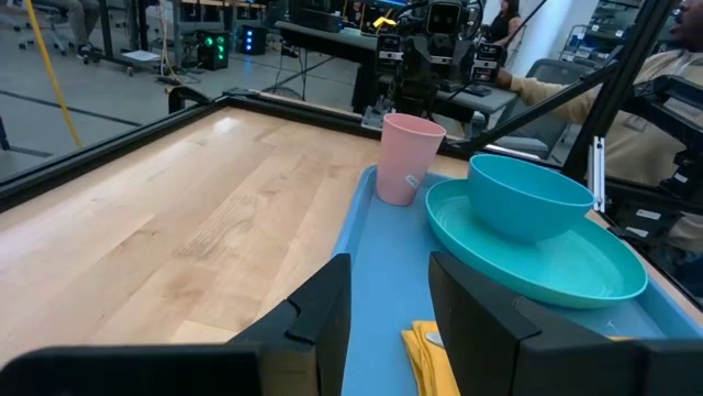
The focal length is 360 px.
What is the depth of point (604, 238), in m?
0.441
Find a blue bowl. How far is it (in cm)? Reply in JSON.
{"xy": [531, 202], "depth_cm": 38.0}
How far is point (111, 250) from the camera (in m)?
0.309
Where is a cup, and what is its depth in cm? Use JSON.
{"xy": [411, 136], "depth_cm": 43.0}
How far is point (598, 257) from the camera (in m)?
0.428
